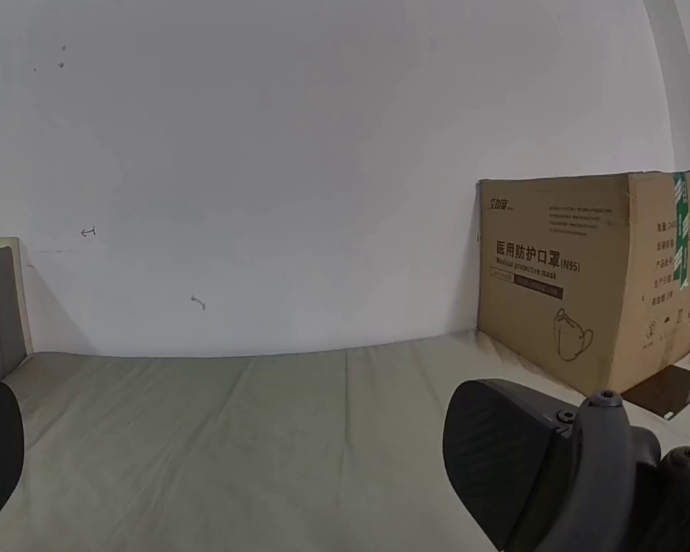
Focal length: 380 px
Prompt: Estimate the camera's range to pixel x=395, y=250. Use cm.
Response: The depth is 121.0 cm.

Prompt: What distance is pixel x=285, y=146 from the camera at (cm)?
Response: It's 105.9 cm away.

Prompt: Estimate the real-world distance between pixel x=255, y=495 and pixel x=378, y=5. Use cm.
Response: Just about 134.2 cm.

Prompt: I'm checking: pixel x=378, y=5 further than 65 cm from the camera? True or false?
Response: true

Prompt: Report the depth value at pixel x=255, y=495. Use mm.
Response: It's about 565 mm away.

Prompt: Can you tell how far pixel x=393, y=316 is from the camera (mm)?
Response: 1253 mm or so.

